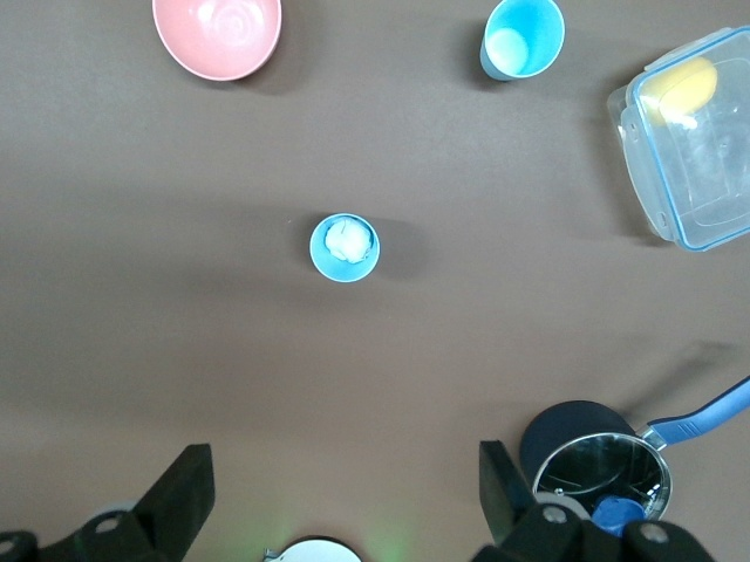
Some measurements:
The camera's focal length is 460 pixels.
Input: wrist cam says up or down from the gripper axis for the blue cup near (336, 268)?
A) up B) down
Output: A
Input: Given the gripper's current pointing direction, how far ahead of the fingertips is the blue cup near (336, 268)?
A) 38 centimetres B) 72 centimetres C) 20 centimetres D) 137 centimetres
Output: A
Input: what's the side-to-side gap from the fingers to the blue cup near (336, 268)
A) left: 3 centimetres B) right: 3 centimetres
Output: A
